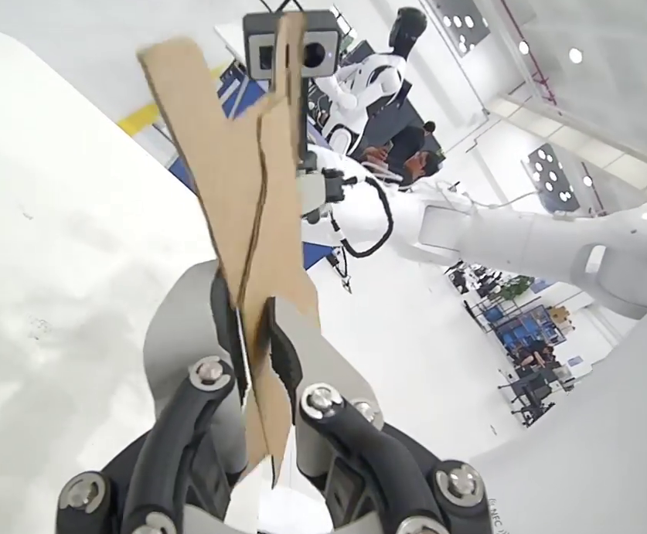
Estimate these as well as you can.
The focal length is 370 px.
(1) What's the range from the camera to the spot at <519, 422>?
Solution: I'd say 520.9 centimetres.
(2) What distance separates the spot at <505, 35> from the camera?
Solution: 647.0 centimetres or so.
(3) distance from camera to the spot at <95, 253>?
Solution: Depth: 40.0 centimetres.
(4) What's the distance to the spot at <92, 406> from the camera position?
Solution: Maybe 29.7 centimetres.
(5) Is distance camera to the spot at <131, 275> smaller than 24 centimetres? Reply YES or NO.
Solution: NO
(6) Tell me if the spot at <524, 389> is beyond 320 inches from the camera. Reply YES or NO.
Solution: NO
